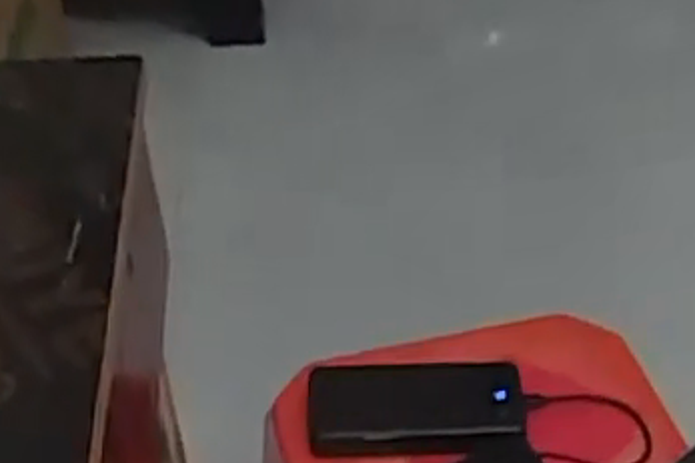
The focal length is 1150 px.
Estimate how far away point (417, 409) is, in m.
0.83
